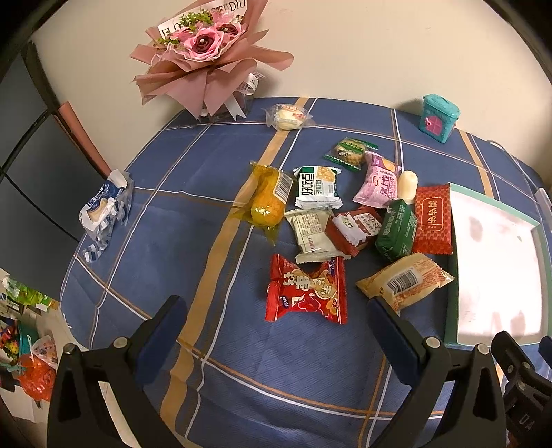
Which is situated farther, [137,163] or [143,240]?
[137,163]

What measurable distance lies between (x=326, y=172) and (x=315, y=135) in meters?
0.134

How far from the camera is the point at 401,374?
0.063m

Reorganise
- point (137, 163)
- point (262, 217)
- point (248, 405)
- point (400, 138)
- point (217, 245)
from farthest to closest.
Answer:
point (137, 163) → point (400, 138) → point (217, 245) → point (262, 217) → point (248, 405)

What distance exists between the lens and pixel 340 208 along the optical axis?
0.277 meters

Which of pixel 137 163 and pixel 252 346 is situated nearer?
pixel 252 346

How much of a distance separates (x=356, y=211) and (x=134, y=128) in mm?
1008

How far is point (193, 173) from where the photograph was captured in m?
0.371

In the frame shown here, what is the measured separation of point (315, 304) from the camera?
0.201 m

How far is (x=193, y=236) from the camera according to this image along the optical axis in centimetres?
29.5

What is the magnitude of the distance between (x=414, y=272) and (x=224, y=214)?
257mm

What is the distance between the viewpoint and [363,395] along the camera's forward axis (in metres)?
0.159

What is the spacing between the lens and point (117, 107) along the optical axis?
634 mm

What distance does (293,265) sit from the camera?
208mm

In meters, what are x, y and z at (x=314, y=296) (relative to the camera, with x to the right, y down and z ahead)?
(0.038, 0.057, 0.195)

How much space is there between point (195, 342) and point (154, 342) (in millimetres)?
178

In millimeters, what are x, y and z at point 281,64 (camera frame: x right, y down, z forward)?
(13, -346, 322)

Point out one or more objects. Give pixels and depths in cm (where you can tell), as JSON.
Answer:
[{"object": "beige barcode packet", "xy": [405, 281], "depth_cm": 17.3}, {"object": "pink flower bouquet", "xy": [204, 59]}, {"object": "green packet", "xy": [397, 229], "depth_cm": 20.6}, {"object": "yellow packet", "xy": [267, 200], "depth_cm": 24.9}, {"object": "crumpled blue-white wrapper", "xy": [105, 207], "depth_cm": 33.0}, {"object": "red flat packet", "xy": [433, 219], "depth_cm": 21.8}]
